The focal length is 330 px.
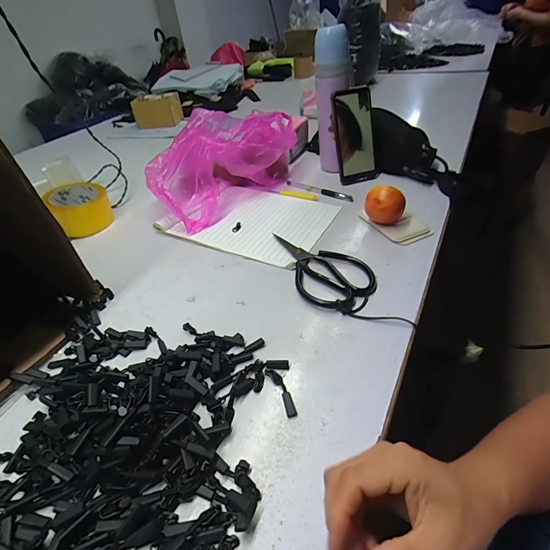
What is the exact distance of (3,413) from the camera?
1.099 feet

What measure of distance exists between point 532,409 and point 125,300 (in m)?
0.476

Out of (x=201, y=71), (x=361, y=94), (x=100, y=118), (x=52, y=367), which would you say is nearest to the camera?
(x=52, y=367)

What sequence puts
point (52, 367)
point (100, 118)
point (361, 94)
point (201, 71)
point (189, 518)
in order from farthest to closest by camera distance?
point (100, 118) > point (201, 71) > point (361, 94) > point (52, 367) > point (189, 518)

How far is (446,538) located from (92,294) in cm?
43.5

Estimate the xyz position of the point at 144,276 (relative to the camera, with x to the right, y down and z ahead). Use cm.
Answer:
(-19.5, 0.2, 48.7)

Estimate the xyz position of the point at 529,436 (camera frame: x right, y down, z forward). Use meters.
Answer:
(0.210, 0.133, 0.270)

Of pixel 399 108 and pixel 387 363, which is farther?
pixel 399 108

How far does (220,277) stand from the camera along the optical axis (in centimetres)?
46.9

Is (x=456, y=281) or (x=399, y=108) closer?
(x=399, y=108)

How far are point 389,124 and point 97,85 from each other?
7.749 feet

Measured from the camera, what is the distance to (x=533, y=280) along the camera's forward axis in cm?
175.6

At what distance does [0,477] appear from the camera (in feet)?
0.936

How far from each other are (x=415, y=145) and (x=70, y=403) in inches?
27.11

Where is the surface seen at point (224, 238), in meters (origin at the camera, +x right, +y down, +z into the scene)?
(-0.083, -0.060, 0.536)

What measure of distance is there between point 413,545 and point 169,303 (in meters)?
0.354

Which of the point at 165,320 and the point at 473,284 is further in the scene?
the point at 473,284

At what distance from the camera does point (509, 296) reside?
181.0 centimetres

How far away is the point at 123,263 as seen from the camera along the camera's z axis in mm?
517

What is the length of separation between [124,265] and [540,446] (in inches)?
21.00

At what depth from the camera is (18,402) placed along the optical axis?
340 mm

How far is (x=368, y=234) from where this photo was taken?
1.675ft

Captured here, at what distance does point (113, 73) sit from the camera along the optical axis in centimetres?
229.2
